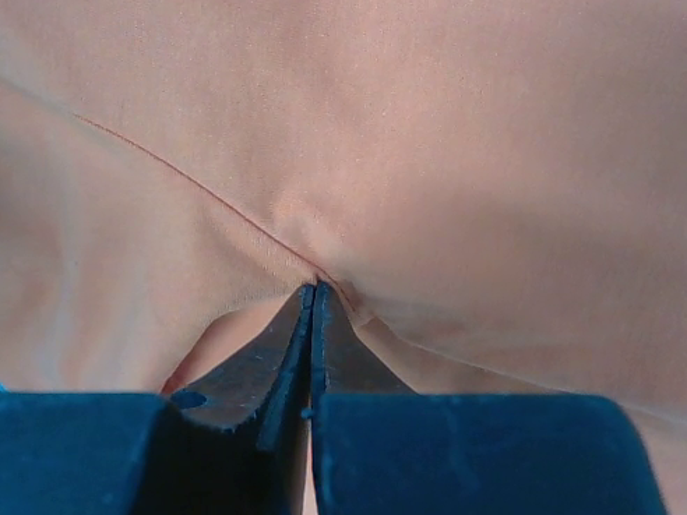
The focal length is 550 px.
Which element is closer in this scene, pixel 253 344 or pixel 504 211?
pixel 253 344

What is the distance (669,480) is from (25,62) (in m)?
0.210

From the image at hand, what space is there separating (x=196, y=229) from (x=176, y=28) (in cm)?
5.5

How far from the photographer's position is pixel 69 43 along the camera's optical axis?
0.142 meters

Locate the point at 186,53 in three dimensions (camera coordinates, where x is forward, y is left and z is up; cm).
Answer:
(13.6, 4.0, 5.2)

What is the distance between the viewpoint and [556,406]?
3.4 centimetres

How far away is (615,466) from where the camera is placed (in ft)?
0.104

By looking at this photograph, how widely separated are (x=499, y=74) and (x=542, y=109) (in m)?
0.012

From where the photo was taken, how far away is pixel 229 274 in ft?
0.531

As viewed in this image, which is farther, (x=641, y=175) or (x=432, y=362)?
(x=432, y=362)

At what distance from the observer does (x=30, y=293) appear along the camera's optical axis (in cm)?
19.7

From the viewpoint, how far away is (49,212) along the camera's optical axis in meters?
0.176

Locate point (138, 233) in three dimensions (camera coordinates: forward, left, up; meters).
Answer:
(0.167, 0.063, 0.007)

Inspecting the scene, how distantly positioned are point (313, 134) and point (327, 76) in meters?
0.015

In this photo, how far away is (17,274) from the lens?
19.4cm

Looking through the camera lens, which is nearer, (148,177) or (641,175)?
(641,175)

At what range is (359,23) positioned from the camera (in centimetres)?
12.2

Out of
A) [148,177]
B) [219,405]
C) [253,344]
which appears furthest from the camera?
[148,177]

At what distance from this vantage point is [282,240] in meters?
0.153

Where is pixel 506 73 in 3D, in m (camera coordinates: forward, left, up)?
(0.118, -0.035, 0.040)

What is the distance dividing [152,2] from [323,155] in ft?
0.186

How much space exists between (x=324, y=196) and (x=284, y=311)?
35 millimetres

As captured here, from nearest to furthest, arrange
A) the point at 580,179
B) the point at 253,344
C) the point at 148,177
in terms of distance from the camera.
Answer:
the point at 253,344 → the point at 580,179 → the point at 148,177
